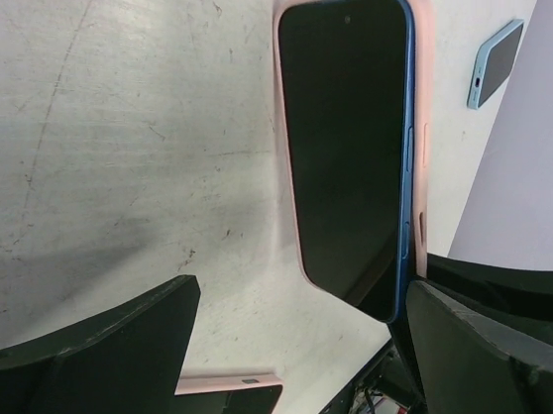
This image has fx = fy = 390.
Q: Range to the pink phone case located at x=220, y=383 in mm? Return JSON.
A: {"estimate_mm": 234}
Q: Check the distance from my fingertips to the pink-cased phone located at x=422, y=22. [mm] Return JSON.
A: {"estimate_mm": 101}
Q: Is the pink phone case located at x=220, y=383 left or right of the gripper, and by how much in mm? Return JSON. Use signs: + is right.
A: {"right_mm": -52}
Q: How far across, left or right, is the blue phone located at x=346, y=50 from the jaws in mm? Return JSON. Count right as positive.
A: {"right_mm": 16}
